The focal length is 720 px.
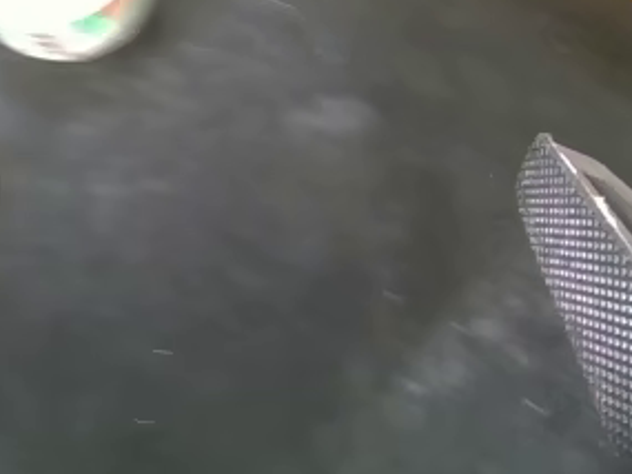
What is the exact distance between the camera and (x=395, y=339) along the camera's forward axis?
0.24 metres

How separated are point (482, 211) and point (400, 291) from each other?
0.123 ft

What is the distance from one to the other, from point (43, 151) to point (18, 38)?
4.1 centimetres

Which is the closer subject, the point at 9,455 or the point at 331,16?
the point at 9,455

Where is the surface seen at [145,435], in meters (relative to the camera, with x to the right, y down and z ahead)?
(-0.056, 0.065, 0.234)

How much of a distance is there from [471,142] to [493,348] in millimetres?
67

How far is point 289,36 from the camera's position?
0.25 m

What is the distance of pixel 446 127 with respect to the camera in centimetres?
24.9

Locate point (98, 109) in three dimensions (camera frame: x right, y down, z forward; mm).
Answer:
(-78, -46, 249)

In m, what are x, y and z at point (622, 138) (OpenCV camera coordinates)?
(0.097, -0.033, 0.249)

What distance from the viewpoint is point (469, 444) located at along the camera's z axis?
0.770 ft

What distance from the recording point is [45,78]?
0.821 ft

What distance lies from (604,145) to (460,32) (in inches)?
2.34

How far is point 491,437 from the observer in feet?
0.77

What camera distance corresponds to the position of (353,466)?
233mm

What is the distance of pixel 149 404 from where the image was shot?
0.23 m

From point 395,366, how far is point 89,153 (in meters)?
0.13

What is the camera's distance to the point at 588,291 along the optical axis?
0.375 feet

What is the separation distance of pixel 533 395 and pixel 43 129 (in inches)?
7.30
